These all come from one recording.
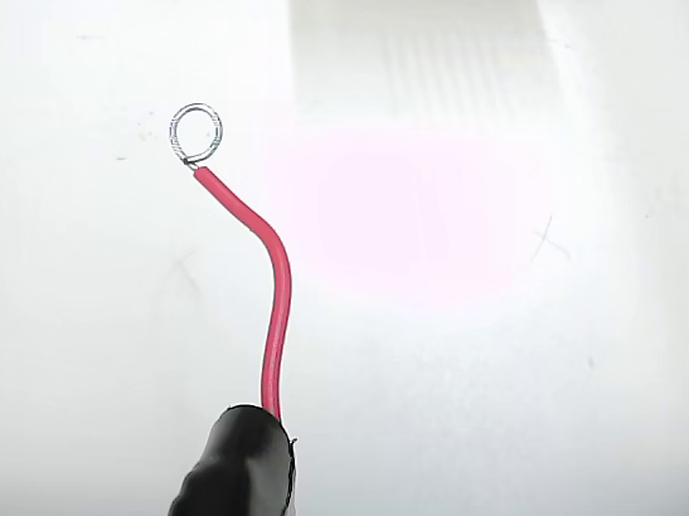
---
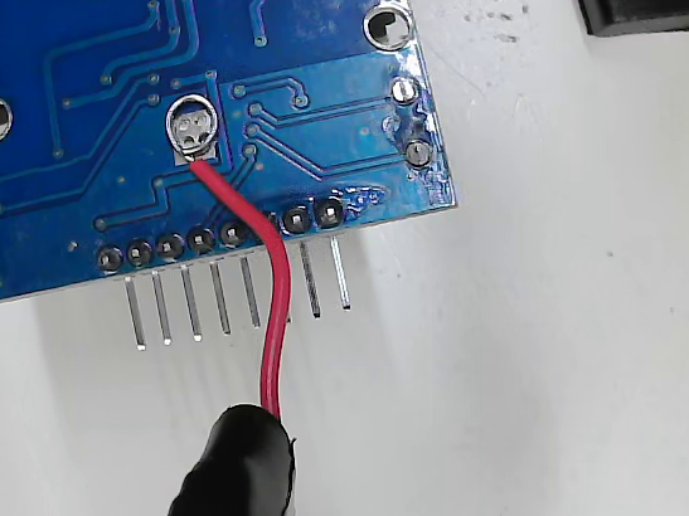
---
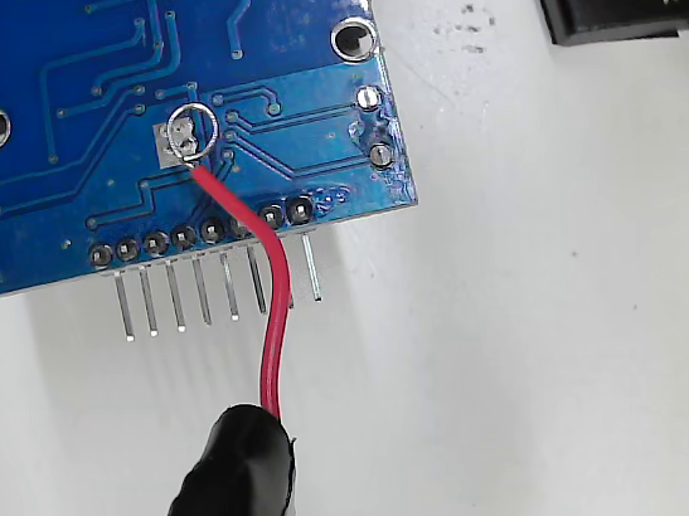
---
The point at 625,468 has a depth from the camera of 22.9 cm.
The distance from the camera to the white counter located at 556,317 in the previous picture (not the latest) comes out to 21.8 cm.
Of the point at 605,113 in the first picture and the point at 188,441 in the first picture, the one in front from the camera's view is the point at 188,441 in the first picture.
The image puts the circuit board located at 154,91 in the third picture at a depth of 14.9 cm.
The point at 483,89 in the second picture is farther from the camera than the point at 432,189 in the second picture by 8.3 cm.
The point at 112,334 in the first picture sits 24.8 cm from the camera.
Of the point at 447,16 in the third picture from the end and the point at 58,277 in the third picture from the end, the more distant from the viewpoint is the point at 447,16 in the third picture from the end.
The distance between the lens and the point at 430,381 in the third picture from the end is 24.3 cm.
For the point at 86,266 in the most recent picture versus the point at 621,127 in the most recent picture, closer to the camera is the point at 86,266 in the most recent picture.
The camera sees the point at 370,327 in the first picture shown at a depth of 25.0 cm.
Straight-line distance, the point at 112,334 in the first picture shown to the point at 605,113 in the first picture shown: 17.6 cm.
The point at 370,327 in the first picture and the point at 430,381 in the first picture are 2.3 cm apart.
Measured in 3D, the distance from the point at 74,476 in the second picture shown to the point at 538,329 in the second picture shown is 12.9 cm.
